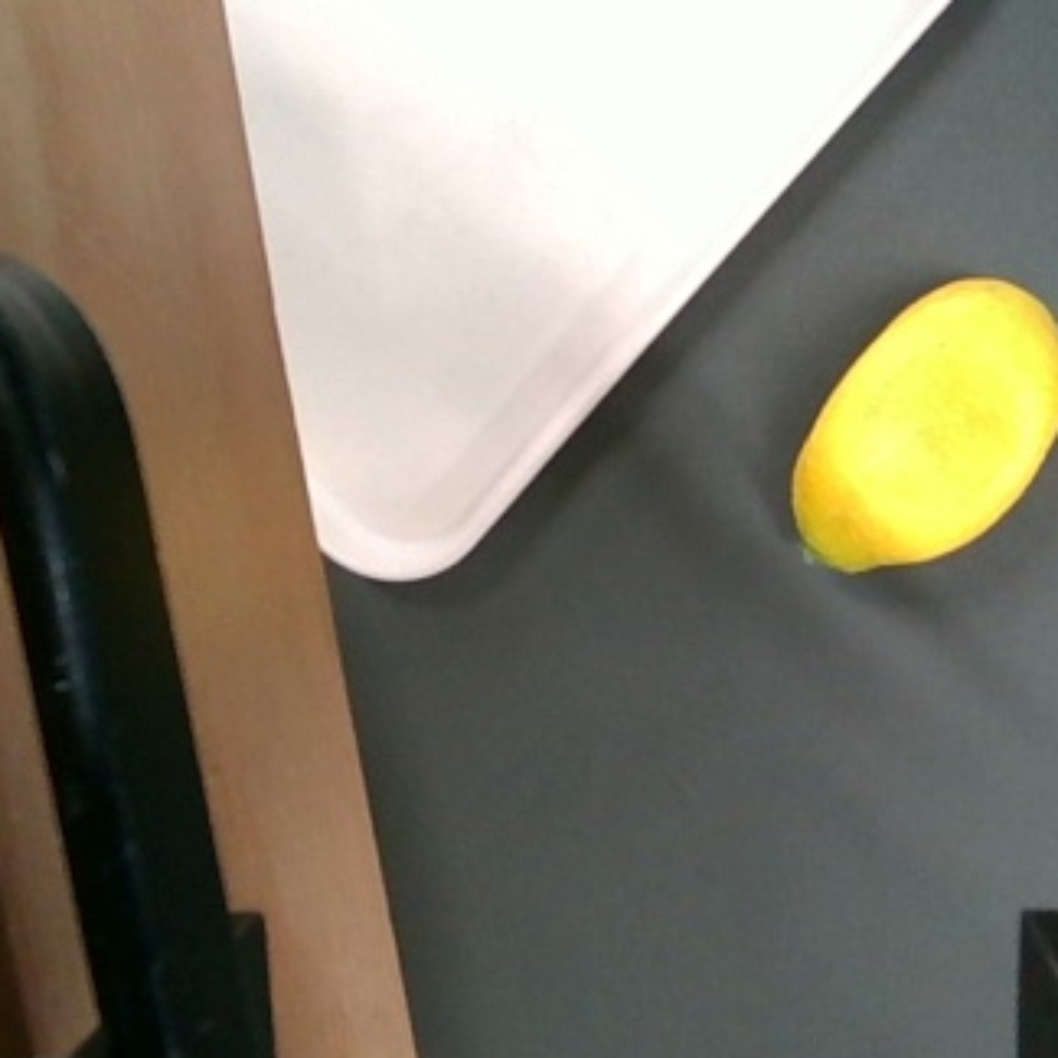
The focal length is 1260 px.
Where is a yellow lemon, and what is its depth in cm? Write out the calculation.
Location: (935, 432)
Edge pixels: (824, 564), (1041, 304)
Size in the image = sqrt((1041 - 824)**2 + (564 - 304)**2) = 339 px
Physical size ~ 8.6 cm
Depth = focal length * physical size / size in the image = 1260 * 8.6 / 339 = 32.0 cm
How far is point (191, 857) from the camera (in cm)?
11.2
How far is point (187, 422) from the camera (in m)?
0.186
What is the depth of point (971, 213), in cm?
34.2
